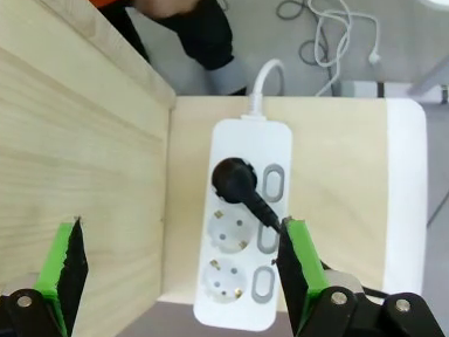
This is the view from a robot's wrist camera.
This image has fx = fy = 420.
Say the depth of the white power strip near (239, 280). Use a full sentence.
From the viewpoint of this photo, the white power strip near (239, 280) is 327 mm away.
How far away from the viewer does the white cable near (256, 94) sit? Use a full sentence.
The estimated depth of the white cable near (256, 94) from the camera is 376 mm.
